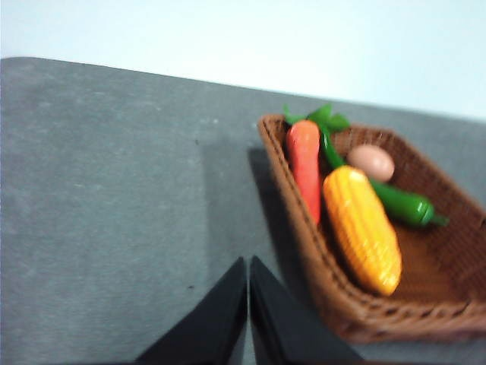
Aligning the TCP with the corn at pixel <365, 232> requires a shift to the right.
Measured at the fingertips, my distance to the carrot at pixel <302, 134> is 28.8 cm.
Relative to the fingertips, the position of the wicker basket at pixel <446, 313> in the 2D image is lower.
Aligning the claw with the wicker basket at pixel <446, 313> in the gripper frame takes 11.7 cm to the right and 7.5 cm down.
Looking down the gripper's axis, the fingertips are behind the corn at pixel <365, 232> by 14.2 cm.
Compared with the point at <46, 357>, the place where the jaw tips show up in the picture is higher.
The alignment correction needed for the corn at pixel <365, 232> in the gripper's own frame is 9.3 cm to the right and 6.4 cm down.
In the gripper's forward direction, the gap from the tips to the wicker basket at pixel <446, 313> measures 6.2 cm.
